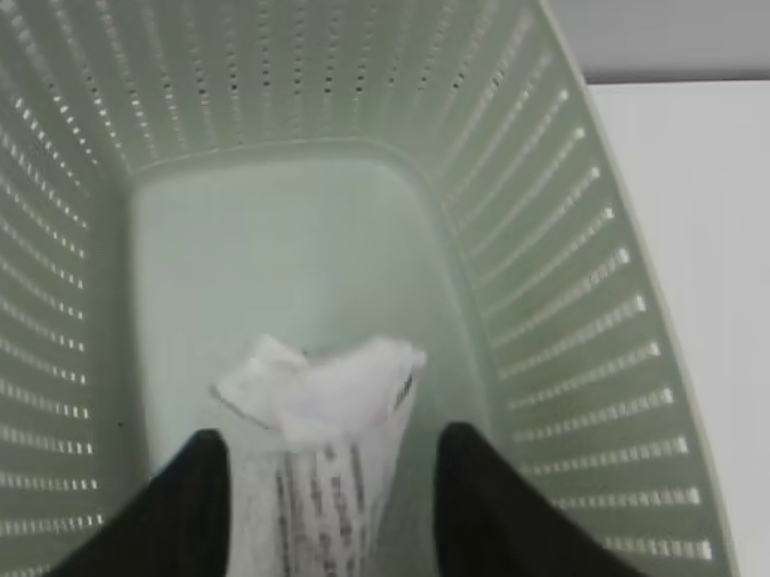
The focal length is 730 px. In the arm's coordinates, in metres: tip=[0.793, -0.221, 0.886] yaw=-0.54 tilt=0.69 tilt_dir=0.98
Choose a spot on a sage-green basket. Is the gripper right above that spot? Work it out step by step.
Sage-green basket: pixel (44, 224)
Going straight down, the gripper lands at: (316, 504)
Gap right in the image: about -0.072 m
Gap up in the image: about 0.070 m
Image right, in the arm's axes = (cos(yaw), sin(yaw)) = (cos(-0.54), sin(-0.54)) = (0.858, -0.514)
Image up, in the arm's axes = (-sin(yaw), cos(yaw)) = (0.514, 0.858)
Move = gap right * image right + gap up * image up = -0.072 * (0.858, -0.514) + 0.070 * (0.514, 0.858) = (-0.026, 0.097) m
New position = tip + move = (0.793, -0.221) + (-0.026, 0.097) = (0.767, -0.124) m
Length of the move = sqrt((-0.026)^2 + 0.097^2) = 0.100 m
Lined up (within 0.02 m)? 0.100 >= 0.02, so no
